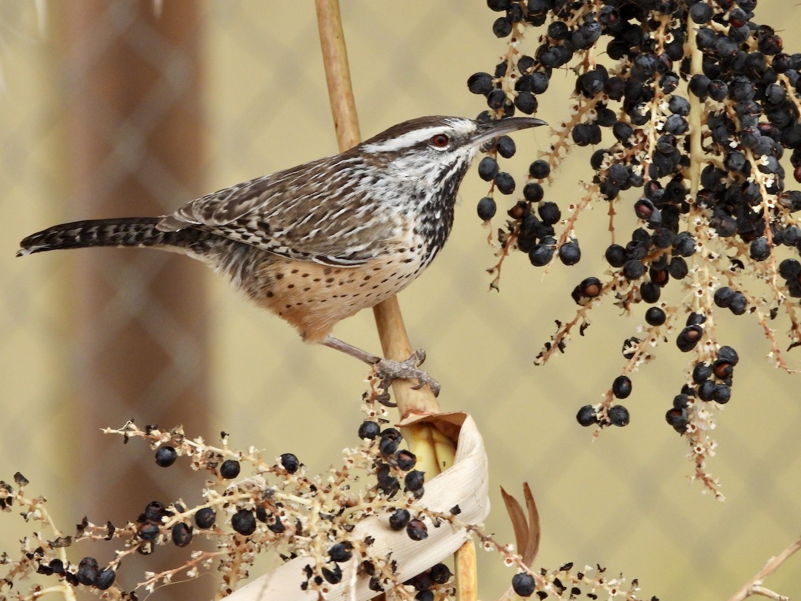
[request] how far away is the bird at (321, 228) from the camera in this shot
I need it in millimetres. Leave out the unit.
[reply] 543
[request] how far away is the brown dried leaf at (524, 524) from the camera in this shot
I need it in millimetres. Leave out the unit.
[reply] 411
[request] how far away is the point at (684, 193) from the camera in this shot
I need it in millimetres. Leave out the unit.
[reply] 394
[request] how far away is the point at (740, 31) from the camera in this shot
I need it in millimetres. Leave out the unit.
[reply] 389
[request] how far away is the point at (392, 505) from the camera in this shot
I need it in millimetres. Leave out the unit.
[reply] 372
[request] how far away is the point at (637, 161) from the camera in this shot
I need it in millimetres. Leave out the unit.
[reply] 391
